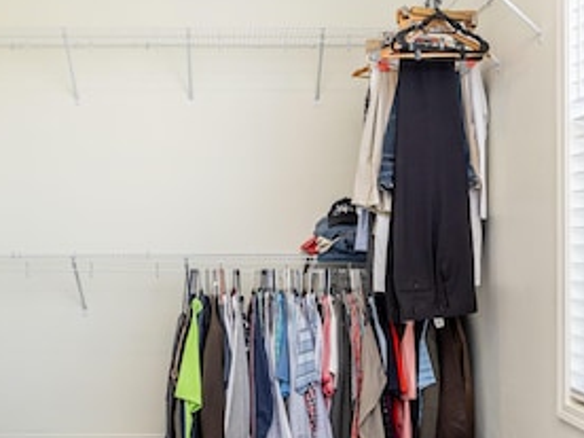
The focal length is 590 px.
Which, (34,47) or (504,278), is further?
(34,47)

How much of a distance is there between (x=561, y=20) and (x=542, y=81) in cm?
21

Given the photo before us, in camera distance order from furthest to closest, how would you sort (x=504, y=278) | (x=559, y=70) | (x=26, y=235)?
1. (x=26, y=235)
2. (x=504, y=278)
3. (x=559, y=70)

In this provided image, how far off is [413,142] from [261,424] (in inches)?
52.1

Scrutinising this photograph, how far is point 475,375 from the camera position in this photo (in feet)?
8.65

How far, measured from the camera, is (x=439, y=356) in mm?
2605

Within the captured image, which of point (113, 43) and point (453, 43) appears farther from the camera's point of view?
point (113, 43)

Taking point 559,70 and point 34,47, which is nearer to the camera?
point 559,70

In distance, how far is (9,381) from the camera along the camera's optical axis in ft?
9.44

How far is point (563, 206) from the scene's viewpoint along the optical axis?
6.57 feet

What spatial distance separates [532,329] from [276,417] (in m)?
1.08

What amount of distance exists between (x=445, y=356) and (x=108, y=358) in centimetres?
165

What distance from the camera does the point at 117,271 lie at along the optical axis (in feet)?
9.76

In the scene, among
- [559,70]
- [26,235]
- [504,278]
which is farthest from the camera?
[26,235]

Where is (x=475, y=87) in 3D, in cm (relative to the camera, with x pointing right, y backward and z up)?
(73, -248, 52)

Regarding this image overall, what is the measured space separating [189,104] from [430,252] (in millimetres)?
1465

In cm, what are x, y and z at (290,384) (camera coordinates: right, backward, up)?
(-1, -248, -71)

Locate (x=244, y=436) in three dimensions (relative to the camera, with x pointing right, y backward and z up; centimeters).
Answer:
(-21, -245, -93)

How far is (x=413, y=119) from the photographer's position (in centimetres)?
240

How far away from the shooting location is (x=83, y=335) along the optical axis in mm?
2941

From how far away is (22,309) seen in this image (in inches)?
115

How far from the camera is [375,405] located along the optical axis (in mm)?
2488

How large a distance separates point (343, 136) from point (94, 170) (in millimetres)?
1302
